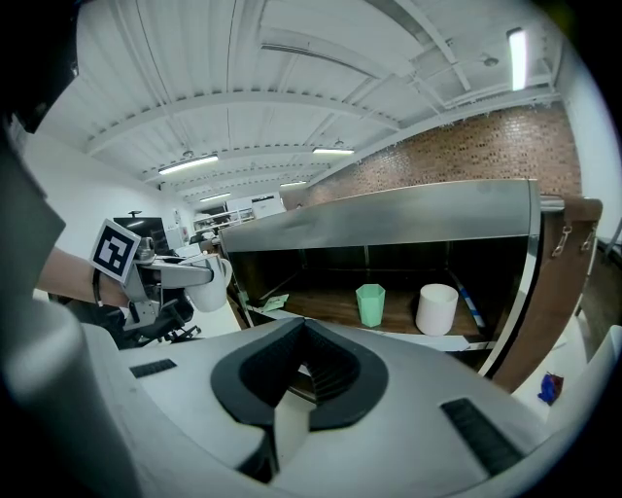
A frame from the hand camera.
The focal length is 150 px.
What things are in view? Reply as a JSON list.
["green cup", "white cup", "white mug", "gripper", "black and white square marker", "shelf", "brick wall", "ceiling lights", "person's arm"]
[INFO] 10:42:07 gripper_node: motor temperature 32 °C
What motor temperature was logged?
32 °C
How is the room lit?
By bright ceiling tube lights
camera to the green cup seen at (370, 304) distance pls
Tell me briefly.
Looks like 30.8 cm.
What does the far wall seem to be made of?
Brick
